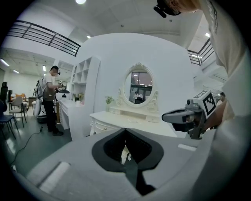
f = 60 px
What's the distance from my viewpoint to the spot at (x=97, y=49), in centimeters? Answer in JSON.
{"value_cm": 142.8}

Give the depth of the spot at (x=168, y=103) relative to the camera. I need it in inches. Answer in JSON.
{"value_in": 29.6}

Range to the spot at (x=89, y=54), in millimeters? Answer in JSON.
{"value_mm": 1599}

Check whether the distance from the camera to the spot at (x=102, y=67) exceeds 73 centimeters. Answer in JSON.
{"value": true}

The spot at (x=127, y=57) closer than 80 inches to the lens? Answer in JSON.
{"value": true}

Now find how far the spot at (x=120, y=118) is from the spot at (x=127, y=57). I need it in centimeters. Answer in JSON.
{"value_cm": 111.3}

